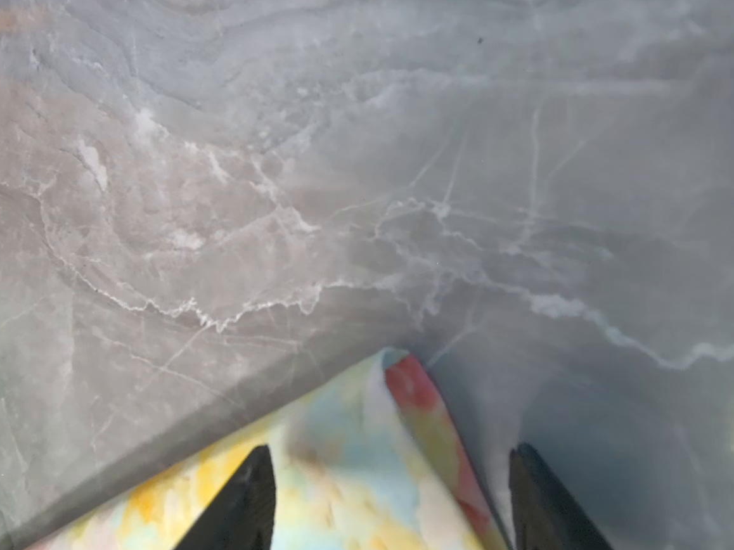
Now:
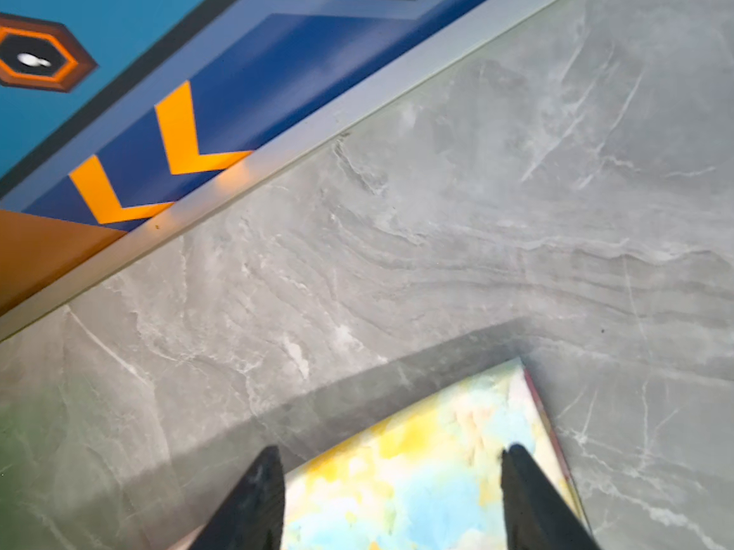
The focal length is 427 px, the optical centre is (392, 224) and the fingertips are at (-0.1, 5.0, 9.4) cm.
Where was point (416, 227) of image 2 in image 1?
out of view
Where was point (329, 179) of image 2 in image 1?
out of view
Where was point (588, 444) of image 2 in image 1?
[451, 217]
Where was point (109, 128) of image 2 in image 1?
out of view
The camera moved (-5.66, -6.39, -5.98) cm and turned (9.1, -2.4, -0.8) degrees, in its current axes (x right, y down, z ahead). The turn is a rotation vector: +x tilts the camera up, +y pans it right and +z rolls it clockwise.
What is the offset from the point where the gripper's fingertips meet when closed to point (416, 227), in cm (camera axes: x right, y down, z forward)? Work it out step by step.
Match in image 1: out of view, so can't triangulate
Depth ≈ 21.1 cm
Right of the camera = (x − centre x) × depth / focal length = (416 − 392) × 21.1 / 427 = 1.2 cm
Down from the camera = (y − centre y) × depth / focal length = (227 − 224) × 21.1 / 427 = 0.1 cm
Offset = (right, down, depth) − fingertips = (1.2, 0.1, 21.1) − (-0.1, 5.0, 9.4) = (1.3, -4.9, 11.7) cm
Would the fingertips close on that exact spot? no
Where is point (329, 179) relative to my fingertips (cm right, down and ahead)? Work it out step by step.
Match in image 1: out of view, so can't triangulate
Depth ≈ 24.0 cm
Right of the camera ≈ -3.5 cm
Down from the camera ≈ -2.3 cm
Offset = (right, down, depth) − fingertips = (-3.5, -2.3, 24.0) − (-0.1, 5.0, 9.4) = (-3.4, -7.3, 14.6) cm
Would the fingertips close on that exact spot? no
